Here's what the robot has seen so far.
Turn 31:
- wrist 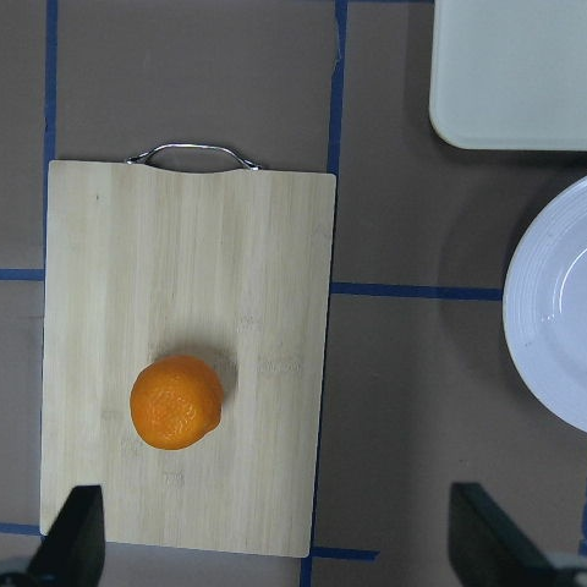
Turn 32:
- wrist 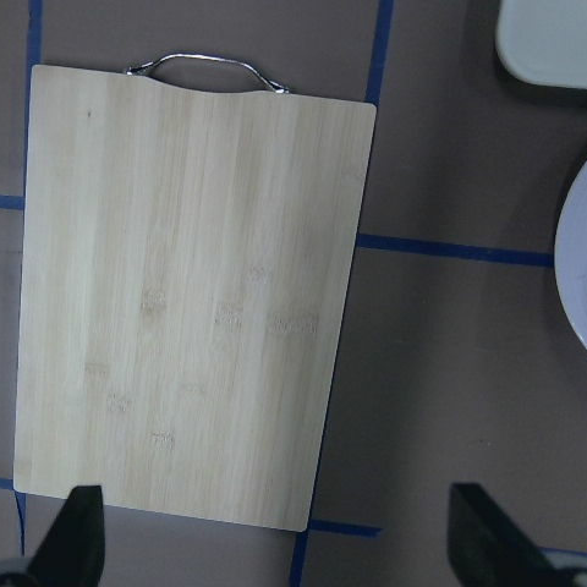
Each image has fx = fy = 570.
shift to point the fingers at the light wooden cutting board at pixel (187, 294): 0.04 meters left and 0.03 meters up
